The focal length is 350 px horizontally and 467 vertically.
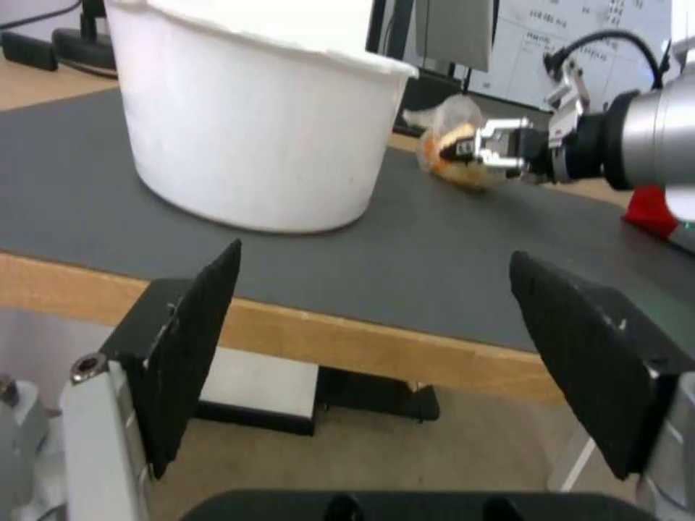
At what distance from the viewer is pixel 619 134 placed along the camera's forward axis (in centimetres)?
31.8

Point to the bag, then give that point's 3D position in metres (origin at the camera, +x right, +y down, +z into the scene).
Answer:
[433,153], at (0.110, -0.104, 0.449)

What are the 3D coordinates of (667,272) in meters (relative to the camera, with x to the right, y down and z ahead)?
(0.339, 0.008, 0.369)

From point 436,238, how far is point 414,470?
3.230 ft

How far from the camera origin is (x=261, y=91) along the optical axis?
19.5 cm

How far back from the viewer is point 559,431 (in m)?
1.40

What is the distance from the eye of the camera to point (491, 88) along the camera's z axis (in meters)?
2.71

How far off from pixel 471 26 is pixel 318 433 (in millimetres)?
1532

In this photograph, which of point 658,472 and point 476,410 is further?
point 476,410

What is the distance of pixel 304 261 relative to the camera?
23.4 centimetres

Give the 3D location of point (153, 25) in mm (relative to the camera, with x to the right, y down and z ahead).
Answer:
(-105, -96, 189)

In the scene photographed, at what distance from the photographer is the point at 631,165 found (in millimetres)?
315

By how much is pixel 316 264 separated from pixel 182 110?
0.11 meters

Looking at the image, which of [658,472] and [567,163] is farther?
[567,163]

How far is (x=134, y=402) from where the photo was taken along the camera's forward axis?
7.8 centimetres

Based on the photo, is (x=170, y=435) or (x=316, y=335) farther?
(x=316, y=335)

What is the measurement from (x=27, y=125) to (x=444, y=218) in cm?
37.7

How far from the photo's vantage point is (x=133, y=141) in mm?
243
